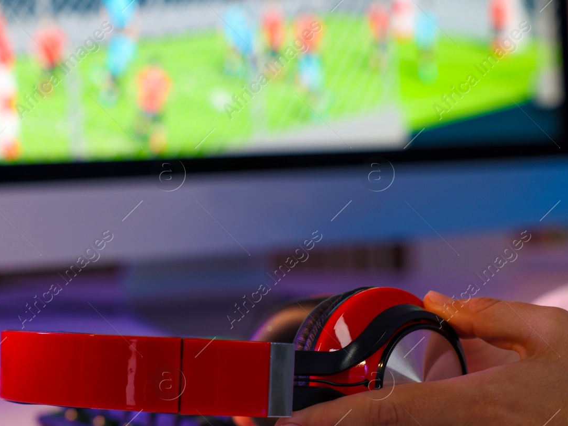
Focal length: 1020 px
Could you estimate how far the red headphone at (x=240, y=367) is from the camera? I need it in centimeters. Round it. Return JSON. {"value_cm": 40}
